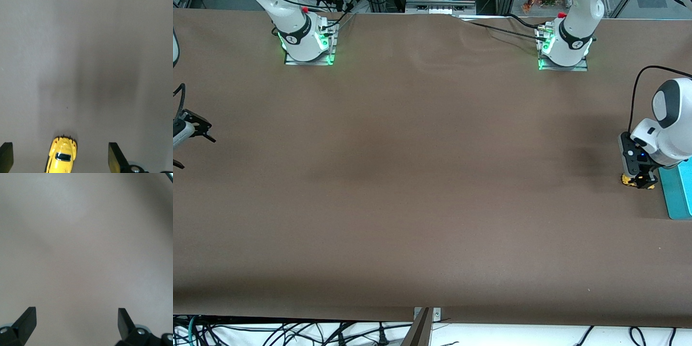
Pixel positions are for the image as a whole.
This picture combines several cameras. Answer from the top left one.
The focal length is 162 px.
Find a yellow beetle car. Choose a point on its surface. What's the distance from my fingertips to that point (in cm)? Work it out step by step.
Where the fingertips would meet: pixel (61, 145), depth ≈ 16.4 cm
Yellow beetle car: pixel (60, 166), depth ≈ 25.7 cm
Ahead = object depth - fingertip depth = 25.7 - 16.4 = 9.3 cm
Right of the fingertips ≈ -0.7 cm
Down from the fingertips ≈ 6.9 cm
Total distance = √(ahead² + right² + down²) = √(9.3² + (-0.7)² + 6.9²) = 11.6 cm
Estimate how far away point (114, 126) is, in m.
0.290
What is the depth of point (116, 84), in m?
0.277
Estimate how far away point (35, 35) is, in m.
0.255
